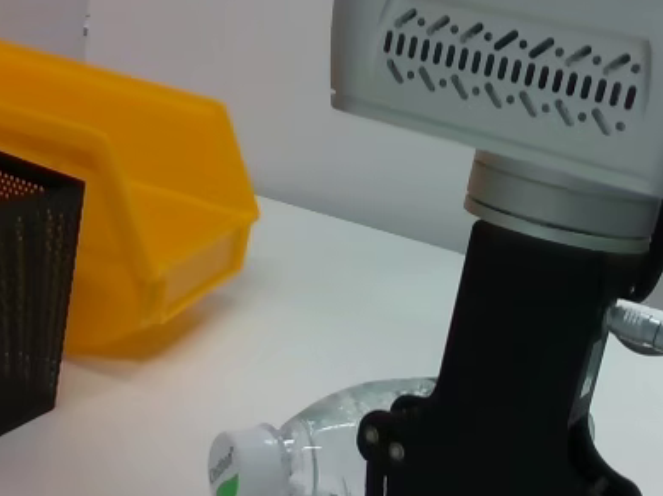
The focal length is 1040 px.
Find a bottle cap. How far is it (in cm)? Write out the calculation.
Position in the image: (246, 464)
Edges: (211, 480), (286, 464)
Size in the image = √((286 - 211)² + (480 - 464)²) = 77 px
Physical size ≈ 3.1 cm
Depth = focal length · physical size / size in the image = 1040 · 3.1 / 77 = 41.9 cm
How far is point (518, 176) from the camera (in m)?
0.255
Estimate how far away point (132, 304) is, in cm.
50.6
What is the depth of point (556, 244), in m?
0.258
